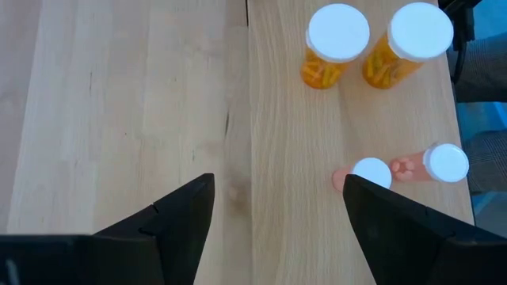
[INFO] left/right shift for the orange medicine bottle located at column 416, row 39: Right by 10.6 cm.
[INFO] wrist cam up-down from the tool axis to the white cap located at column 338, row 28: Up by 7.2 cm.
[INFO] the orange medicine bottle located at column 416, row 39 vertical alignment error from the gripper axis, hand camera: Up by 6.4 cm.
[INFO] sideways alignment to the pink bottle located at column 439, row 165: Right by 11.5 cm.
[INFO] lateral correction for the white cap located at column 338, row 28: Right.
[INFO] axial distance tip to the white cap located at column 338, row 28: 11.0 cm.
